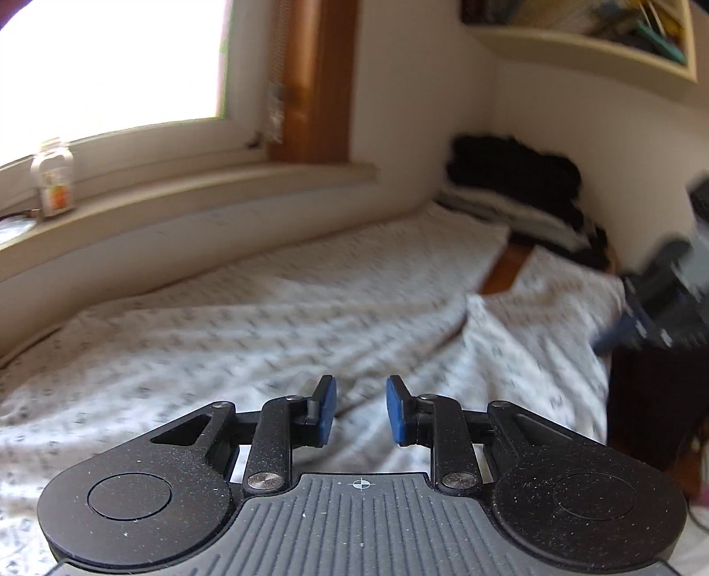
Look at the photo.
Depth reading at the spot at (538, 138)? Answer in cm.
~74.1 centimetres
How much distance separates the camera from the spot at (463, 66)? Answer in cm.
~59.4 centimetres
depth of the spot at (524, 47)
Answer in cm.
~55.3 centimetres
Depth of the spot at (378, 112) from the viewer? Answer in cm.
~47.5 centimetres
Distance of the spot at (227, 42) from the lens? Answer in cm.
~34.7 centimetres
